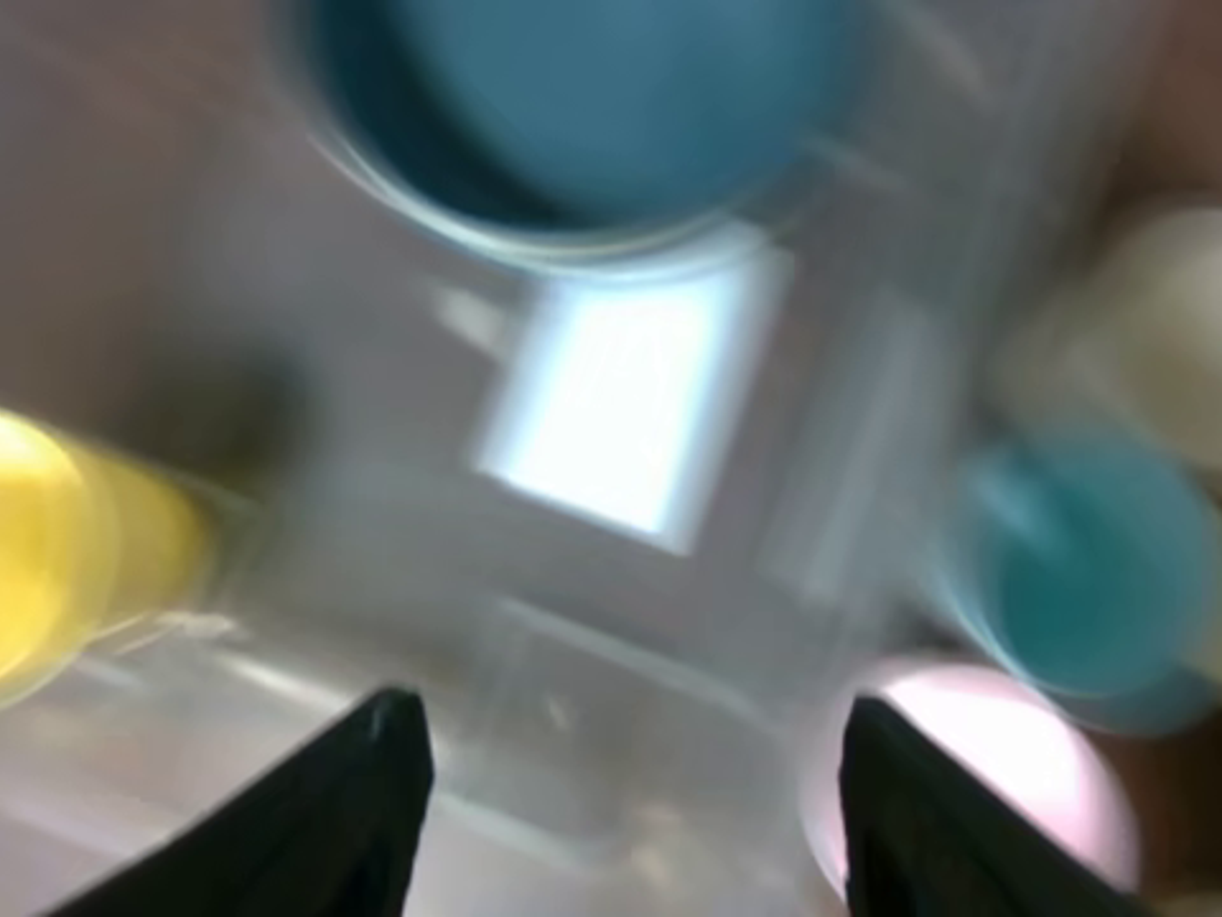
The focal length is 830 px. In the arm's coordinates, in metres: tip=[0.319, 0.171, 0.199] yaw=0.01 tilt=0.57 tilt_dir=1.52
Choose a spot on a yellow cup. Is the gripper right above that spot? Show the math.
Yellow cup: at (6, 543)
Spot straight below the gripper: (605, 631)
Gap right in the picture ≈ -0.153 m
Gap up in the picture ≈ 0.028 m
Picture right, in the arm's axes = (cos(yaw), sin(yaw)) = (cos(0.01), sin(0.01)) = (1.000, 0.010)
Picture up, in the arm's axes = (-sin(yaw), cos(yaw)) = (-0.010, 1.000)
Move = gap right * picture right + gap up * picture up = -0.153 * (1.000, 0.010) + 0.028 * (-0.010, 1.000) = (-0.153, 0.026) m
Goal = tip + move = (0.319, 0.171) + (-0.153, 0.026) = (0.166, 0.197) m
Distance to move = sqrt((-0.153)^2 + 0.026^2) = 0.155 m
Lined up (within 0.02 m)? 0.155 >= 0.02, so no
